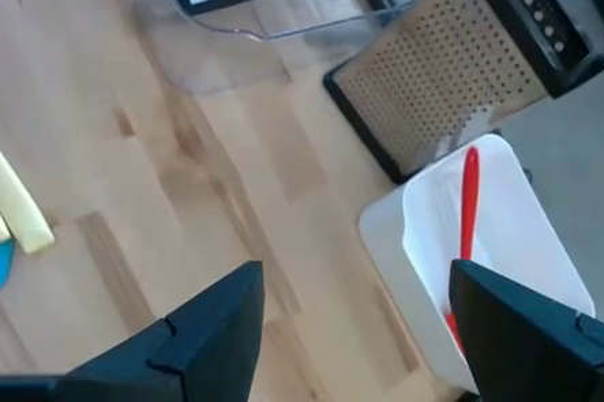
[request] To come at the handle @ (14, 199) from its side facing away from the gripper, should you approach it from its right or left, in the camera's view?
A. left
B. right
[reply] A. left
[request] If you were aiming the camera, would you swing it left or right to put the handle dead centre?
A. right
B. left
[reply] B. left
